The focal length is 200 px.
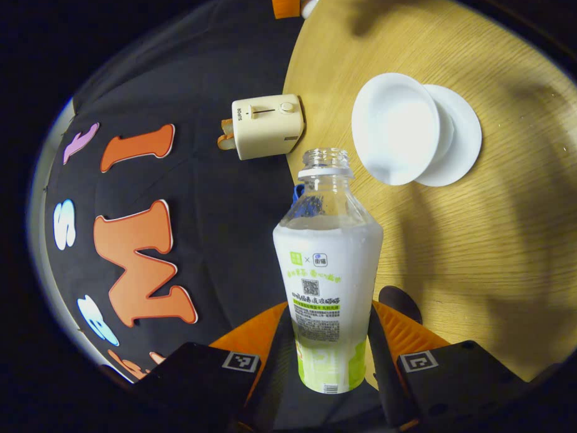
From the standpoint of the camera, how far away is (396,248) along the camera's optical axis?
0.215 metres

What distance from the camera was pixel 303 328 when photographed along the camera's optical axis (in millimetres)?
98

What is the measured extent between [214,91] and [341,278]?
699mm

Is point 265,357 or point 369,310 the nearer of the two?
point 265,357

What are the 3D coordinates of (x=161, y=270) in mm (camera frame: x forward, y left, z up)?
(449, 356, -158)

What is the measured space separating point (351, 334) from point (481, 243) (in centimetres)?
12.8

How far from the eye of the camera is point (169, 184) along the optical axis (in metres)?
0.481

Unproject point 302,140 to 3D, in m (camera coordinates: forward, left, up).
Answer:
(0.441, -0.027, 0.203)

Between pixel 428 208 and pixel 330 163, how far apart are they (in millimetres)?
125

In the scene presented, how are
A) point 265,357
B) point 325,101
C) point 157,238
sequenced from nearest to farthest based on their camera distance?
point 265,357, point 325,101, point 157,238

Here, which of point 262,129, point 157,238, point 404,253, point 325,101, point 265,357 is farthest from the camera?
point 157,238

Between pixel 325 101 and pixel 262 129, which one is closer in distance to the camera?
pixel 325 101

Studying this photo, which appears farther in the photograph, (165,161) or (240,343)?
(165,161)

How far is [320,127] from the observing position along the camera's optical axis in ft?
1.111

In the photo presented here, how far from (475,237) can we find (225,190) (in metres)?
0.560

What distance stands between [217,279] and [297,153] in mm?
423

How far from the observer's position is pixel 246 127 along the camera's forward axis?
360mm

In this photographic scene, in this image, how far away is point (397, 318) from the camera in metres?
0.094

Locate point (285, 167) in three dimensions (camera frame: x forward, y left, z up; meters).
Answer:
(0.620, 0.012, 0.177)

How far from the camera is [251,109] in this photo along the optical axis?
13.68 inches

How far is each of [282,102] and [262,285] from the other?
502 mm

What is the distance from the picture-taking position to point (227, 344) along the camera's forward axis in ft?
0.269

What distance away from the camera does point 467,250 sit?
4.53 inches
